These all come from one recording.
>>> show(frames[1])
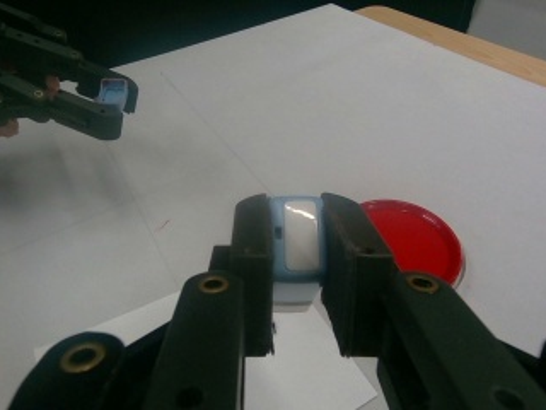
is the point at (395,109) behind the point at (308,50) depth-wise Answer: no
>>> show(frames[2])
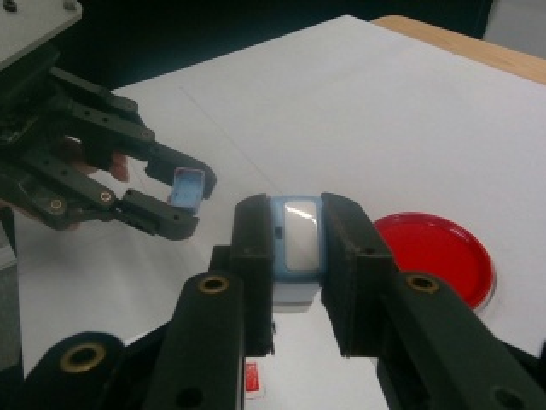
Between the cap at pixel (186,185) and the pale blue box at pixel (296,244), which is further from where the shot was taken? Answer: the cap
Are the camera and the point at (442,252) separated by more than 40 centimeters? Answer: no
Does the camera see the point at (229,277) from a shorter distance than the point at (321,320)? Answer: yes
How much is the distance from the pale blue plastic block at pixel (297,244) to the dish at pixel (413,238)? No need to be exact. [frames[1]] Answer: 16 centimeters
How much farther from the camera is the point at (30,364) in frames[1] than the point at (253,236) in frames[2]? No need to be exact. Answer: 12 centimeters
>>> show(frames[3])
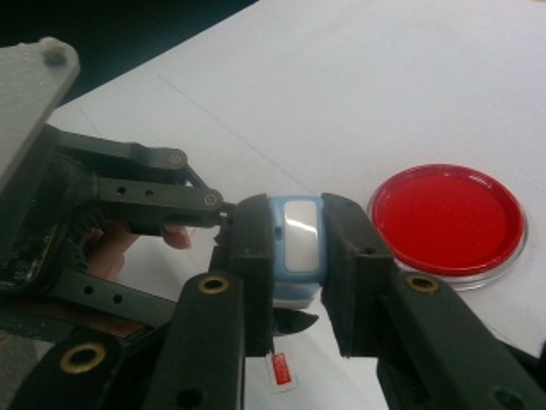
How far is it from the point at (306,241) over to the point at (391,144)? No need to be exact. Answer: 20 centimeters
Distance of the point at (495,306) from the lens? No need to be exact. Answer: 18 centimeters
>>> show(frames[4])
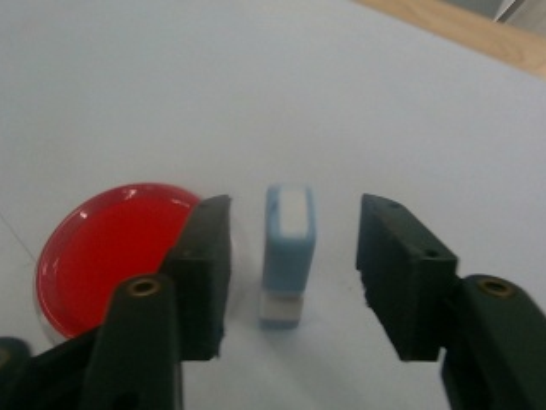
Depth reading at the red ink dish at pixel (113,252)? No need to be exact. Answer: 15 centimeters
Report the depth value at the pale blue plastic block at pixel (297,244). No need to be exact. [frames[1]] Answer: 9 centimeters
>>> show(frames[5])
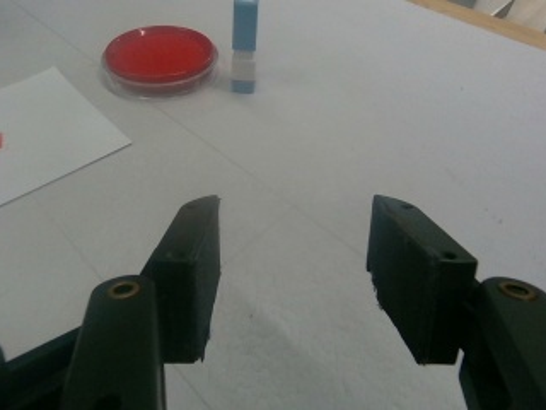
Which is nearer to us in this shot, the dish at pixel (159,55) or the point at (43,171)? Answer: the point at (43,171)
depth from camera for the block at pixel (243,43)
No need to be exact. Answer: 24 centimeters
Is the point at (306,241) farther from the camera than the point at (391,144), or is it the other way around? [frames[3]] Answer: the point at (391,144)
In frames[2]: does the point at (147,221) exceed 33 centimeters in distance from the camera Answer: no
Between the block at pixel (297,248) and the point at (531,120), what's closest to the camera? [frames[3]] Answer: the block at pixel (297,248)
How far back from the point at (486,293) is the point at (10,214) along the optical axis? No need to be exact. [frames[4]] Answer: 11 centimeters
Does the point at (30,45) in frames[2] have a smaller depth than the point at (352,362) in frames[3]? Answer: yes
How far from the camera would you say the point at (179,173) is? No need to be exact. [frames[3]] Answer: 15 centimeters
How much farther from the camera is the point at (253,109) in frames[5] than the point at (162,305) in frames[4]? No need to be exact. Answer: 18 centimeters
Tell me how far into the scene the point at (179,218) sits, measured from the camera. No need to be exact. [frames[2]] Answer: 19 centimeters
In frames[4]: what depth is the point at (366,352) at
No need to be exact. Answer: 14 centimeters
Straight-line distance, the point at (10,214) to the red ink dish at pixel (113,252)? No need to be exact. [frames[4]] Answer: 7 centimeters
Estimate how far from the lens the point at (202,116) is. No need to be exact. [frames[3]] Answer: 35 centimeters
